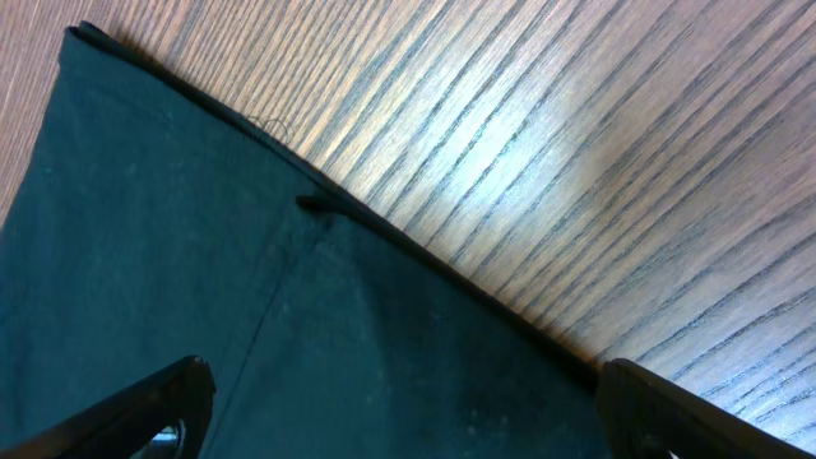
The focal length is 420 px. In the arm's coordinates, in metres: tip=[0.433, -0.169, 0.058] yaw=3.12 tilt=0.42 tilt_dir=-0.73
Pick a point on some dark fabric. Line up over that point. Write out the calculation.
Dark fabric: at (171, 262)
Where the gripper would land: (459, 296)
Offset right in the image ≈ -0.142 m
Offset up in the image ≈ 0.000 m
Image right, in the arm's axes = (cos(yaw), sin(yaw)) = (cos(3.12), sin(3.12)) = (-1.000, 0.022)
Image up, in the arm's axes = (-sin(yaw), cos(yaw)) = (-0.022, -1.000)
Move = offset right * image right + offset up * image up = -0.142 * (-1.000, 0.022) + 0.000 * (-0.022, -1.000) = (0.142, -0.003) m
Target = tip + move = (0.433, -0.169) + (0.142, -0.003) = (0.575, -0.172) m
Distance to move = sqrt(0.142^2 + (-0.003)^2) = 0.142 m
Lined up already (within 0.02 m)? 0.142 >= 0.02, so no
